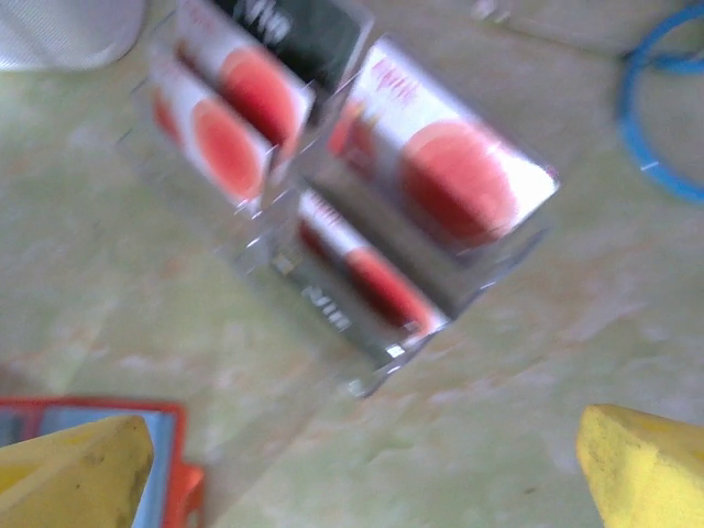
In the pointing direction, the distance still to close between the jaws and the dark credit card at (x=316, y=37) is 13.4 centimetres.
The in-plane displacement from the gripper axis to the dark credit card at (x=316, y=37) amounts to 1.8 centimetres left and 8.4 centimetres up.
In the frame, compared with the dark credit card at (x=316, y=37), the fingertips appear lower.
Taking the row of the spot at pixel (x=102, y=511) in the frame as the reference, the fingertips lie above it.
